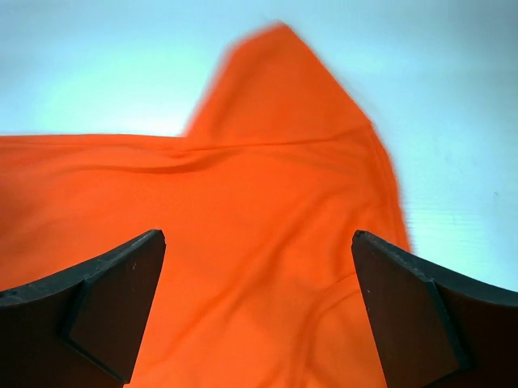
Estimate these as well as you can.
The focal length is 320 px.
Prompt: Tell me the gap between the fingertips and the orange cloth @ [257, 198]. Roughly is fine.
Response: 14 cm

